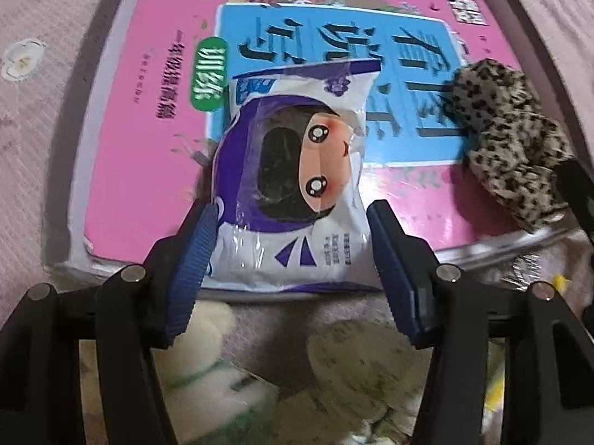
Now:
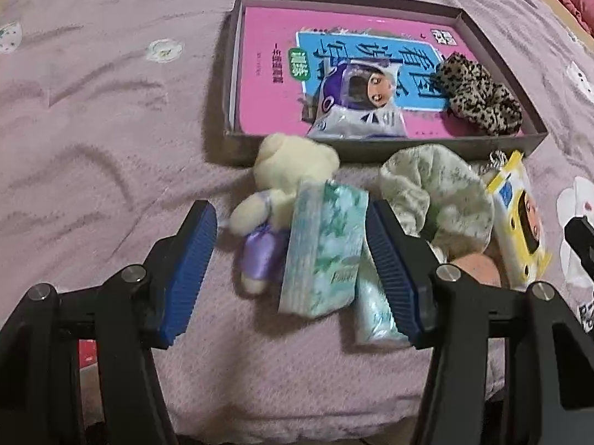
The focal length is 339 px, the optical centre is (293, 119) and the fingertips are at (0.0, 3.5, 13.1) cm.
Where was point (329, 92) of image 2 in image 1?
[225, 172]
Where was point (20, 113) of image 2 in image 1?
out of view
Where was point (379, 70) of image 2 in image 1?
[326, 105]
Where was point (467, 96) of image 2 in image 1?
[502, 155]
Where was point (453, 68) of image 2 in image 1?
[484, 89]
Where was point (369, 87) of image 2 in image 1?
[302, 155]
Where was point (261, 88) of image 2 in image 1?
[136, 130]
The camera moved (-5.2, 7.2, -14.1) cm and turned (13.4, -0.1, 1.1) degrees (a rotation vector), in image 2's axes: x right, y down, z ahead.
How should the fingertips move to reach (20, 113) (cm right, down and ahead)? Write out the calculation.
Same point in image 1: out of view, so can't triangulate
Depth by eye ≈ 23.1 cm
Right of the camera ≈ -24.5 cm
Down from the camera ≈ -0.5 cm
From the fingertips = (right, down, depth) - fingertips = (-24.5, -0.5, 23.1) - (0.0, 3.5, 13.1) = (-24.5, -4.0, 10.0) cm
If I closed now, would that point be between the fingertips? no
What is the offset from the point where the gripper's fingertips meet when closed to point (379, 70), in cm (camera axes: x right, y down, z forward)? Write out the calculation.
Same point in image 1: (326, 105)
Lens distortion: small
Without the rotation = (326, 105) rotated by (-13.4, 0.1, -1.1) degrees = (328, 184)
Disparity in y = 184 - 70 = 114 px
Pixels from centre = 184 - 119 = 65 px
Depth = (focal length · move down - pixels from centre · move ahead) / disparity = (339 · 7.2 - 65 · (-14.1)) / 114 = (2440.8 - (-916.5)) / 114 = 3357.3 / 114 = 29.5 cm
Right of the camera ≈ 7.7 cm
Down from the camera ≈ -4.4 cm
From the fingertips = (right, down, depth) - fingertips = (7.7, -4.4, 29.5) - (0.0, 3.5, 13.1) = (7.7, -7.9, 16.4) cm
If I closed now, would that point be between the fingertips? no
